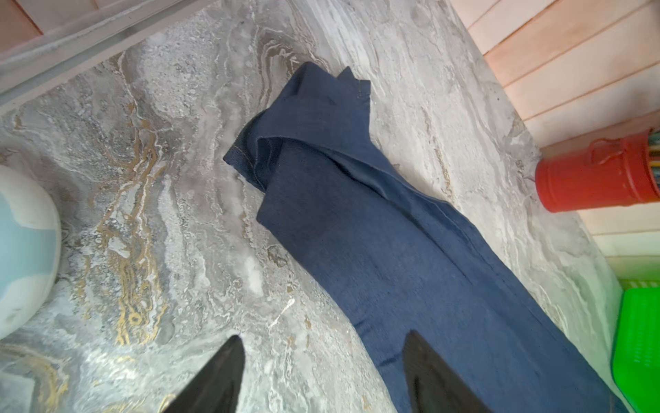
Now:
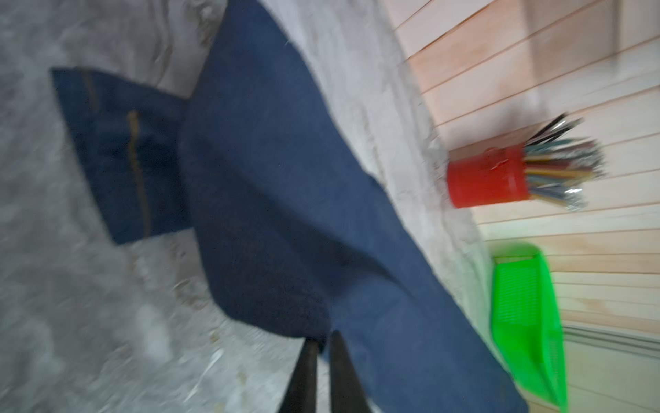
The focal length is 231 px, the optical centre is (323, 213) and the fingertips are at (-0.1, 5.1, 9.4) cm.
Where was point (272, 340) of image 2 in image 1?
[330, 303]
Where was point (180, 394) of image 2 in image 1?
[267, 321]
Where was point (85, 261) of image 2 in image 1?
[221, 225]
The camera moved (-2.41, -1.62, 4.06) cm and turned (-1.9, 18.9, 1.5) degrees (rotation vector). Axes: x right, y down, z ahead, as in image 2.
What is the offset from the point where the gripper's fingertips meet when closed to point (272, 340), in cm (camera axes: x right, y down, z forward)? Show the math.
Match in image 1: (330, 303)
Lens distortion: small
Corrected for the turn = (330, 303) rotated by (1.9, -18.9, -1.5) degrees = (254, 299)
Parallax in y = 299 − 340 = -41 px
Pixels from centre = 299 − 213 = 86 px
Depth = (focal length × move down − pixels from centre × move ahead) ÷ parallax = (231 × (-1.62) − 86 × 4.06) ÷ (-41) = (-374.22 − 349.16) ÷ (-41) = -723.38 ÷ (-41) = 17.6 cm
Right of the camera ≈ -3.9 cm
Down from the camera ≈ 9.1 cm
Offset = (right, down, depth) − fingertips = (-3.9, 9.1, 17.6) − (-0.1, 5.1, 9.4) = (-3.8, 4.0, 8.2) cm
Would closing now pinch that exact spot? no
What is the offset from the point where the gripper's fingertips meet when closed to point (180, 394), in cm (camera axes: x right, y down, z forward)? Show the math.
Match in image 1: (267, 321)
Lens distortion: small
Corrected for the turn = (267, 321) rotated by (1.9, -18.9, -1.5) degrees = (181, 330)
Parallax in y = 330 − 394 = -64 px
Pixels from centre = 330 − 213 = 117 px
Depth = (focal length × move down − pixels from centre × move ahead) ÷ parallax = (231 × (-1.62) − 117 × 4.06) ÷ (-64) = (-374.22 − 475.02) ÷ (-64) = -849.24 ÷ (-64) = 13.3 cm
Right of the camera ≈ -8.2 cm
Down from the camera ≈ 9.8 cm
Offset = (right, down, depth) − fingertips = (-8.2, 9.8, 13.3) − (-0.1, 5.1, 9.4) = (-8.1, 4.7, 3.9) cm
Would closing now pinch that exact spot? no
